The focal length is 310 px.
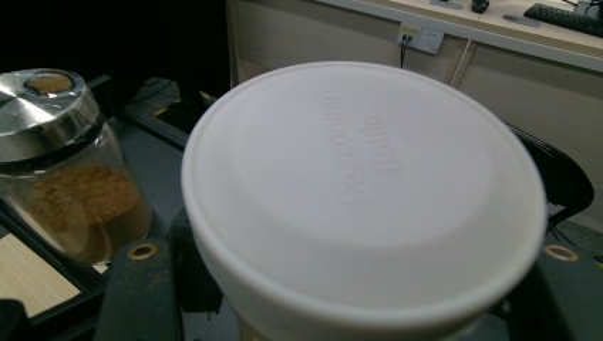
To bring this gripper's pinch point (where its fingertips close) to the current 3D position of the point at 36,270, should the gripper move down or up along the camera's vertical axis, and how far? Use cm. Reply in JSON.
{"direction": "down", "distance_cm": 15.5}

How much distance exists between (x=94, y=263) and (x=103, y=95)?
0.485 feet

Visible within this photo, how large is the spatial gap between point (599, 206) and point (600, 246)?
0.758 feet

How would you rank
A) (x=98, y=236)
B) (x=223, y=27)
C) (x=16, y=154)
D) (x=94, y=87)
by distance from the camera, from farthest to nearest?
(x=223, y=27) > (x=94, y=87) > (x=98, y=236) > (x=16, y=154)

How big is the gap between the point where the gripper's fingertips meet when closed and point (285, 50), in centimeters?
172.0

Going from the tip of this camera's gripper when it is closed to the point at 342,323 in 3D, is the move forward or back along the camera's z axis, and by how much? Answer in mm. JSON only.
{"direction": "back", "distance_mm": 61}

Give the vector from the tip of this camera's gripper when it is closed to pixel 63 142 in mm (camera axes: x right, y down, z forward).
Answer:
(-110, -18, 18)

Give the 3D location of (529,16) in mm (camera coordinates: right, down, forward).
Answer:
(920, -620, 1235)

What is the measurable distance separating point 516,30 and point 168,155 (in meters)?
1.373

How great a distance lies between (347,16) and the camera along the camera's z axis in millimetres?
1416

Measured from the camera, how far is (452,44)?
50.74 inches

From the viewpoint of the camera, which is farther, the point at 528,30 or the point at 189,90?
the point at 189,90

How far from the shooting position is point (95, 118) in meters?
0.143

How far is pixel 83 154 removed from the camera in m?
0.140

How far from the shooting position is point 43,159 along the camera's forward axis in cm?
12.9

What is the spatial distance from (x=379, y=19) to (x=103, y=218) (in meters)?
1.451

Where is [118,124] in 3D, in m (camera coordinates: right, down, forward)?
(-0.167, -0.042, 0.282)

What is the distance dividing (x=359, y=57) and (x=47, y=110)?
1.548 meters

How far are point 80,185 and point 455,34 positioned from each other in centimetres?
142.6

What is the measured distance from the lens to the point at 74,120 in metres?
0.131

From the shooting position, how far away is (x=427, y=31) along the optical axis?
1285 millimetres

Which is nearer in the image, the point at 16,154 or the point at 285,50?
the point at 16,154

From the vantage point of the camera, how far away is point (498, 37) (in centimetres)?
118.2

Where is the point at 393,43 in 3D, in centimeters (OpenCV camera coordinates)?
(42.0, -57.9, 140.4)

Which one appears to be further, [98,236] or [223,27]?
[223,27]

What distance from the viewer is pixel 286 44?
5.466 feet

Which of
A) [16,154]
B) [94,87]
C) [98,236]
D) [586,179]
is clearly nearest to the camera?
[16,154]
